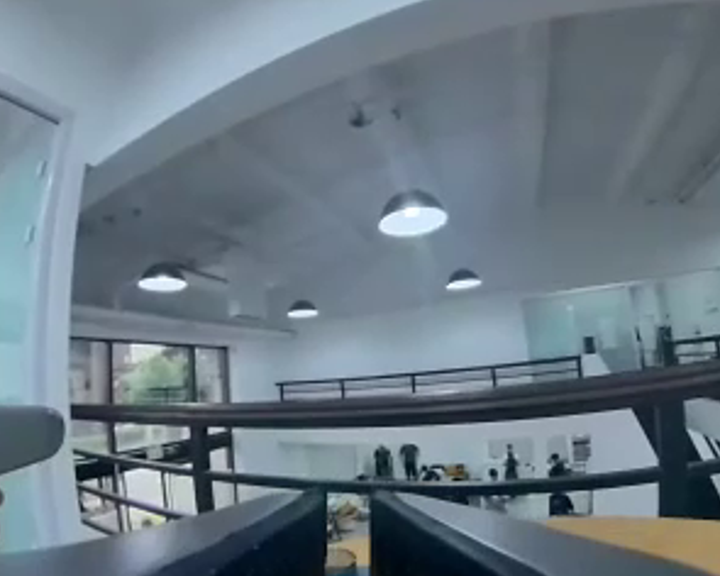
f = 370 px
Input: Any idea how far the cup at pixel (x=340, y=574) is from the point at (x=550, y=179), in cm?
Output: 544.1 centimeters
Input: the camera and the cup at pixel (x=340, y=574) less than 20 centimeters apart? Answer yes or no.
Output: no
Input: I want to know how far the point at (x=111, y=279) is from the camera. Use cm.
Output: 424.5 centimeters
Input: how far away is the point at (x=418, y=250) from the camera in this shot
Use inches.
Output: 245.7 inches
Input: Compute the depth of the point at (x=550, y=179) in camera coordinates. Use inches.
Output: 185.7 inches
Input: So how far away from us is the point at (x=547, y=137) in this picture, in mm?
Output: 3856 millimeters
